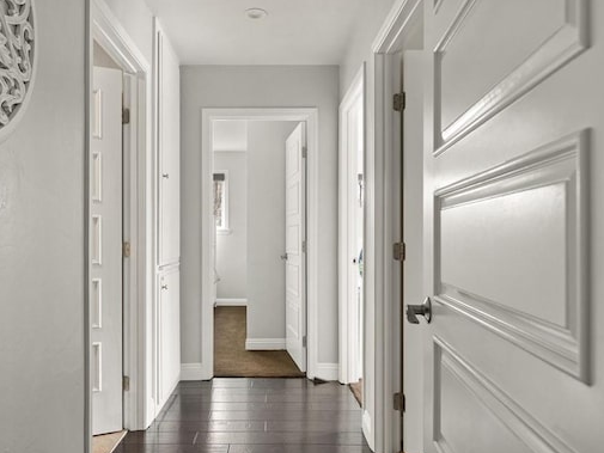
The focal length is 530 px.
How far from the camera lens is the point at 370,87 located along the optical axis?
113 inches

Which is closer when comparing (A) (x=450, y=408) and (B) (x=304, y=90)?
(A) (x=450, y=408)

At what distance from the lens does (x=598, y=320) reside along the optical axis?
2.00 ft

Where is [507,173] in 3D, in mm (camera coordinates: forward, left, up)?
(833, -313, 80)

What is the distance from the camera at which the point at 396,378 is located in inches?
106

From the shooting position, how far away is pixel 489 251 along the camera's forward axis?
3.00 feet

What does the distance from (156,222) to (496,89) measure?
8.62ft

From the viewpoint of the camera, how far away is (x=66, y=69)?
5.82 ft

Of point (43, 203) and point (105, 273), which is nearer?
point (43, 203)

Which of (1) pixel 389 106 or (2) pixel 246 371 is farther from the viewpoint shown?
(2) pixel 246 371

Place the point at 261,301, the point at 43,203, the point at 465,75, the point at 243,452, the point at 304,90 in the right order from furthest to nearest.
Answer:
1. the point at 261,301
2. the point at 304,90
3. the point at 243,452
4. the point at 43,203
5. the point at 465,75

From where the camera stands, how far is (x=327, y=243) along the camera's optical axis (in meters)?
4.12

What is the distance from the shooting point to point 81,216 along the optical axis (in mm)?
1937

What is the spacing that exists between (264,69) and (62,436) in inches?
123

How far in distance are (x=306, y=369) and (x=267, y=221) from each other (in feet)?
5.10

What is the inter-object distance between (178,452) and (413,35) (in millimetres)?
2309

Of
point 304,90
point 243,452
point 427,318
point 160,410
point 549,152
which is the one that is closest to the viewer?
point 549,152

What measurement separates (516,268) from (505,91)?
0.89 feet

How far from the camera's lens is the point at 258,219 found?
16.9 feet

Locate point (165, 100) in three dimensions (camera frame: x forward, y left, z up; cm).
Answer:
(349, 90, 83)

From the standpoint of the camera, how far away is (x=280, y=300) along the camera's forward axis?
200 inches

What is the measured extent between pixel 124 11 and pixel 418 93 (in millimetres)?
1494

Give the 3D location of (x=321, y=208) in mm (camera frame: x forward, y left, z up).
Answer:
(4114, -144, 138)
